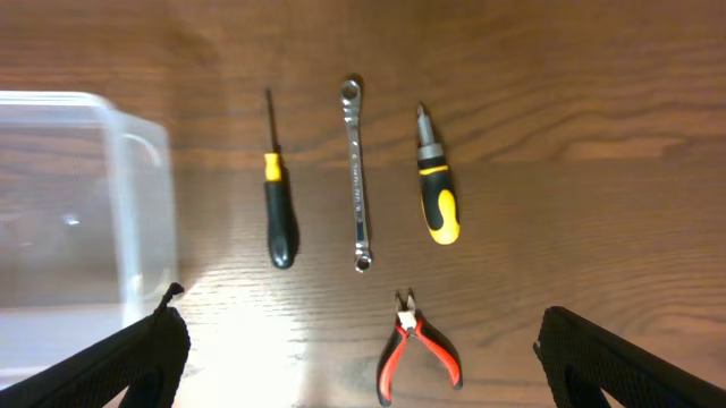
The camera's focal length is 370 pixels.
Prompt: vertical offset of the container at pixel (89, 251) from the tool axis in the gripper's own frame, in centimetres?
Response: down 10.0 cm

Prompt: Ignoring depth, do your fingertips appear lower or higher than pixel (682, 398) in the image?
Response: higher

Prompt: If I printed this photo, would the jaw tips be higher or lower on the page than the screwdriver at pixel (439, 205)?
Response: lower

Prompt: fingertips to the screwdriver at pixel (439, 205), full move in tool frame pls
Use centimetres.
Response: right 6.5 cm, then down 5.8 cm, then forward 20.6 cm

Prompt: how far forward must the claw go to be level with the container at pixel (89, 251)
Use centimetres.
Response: around 19.8 cm

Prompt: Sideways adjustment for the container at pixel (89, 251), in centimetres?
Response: left 23.8 cm

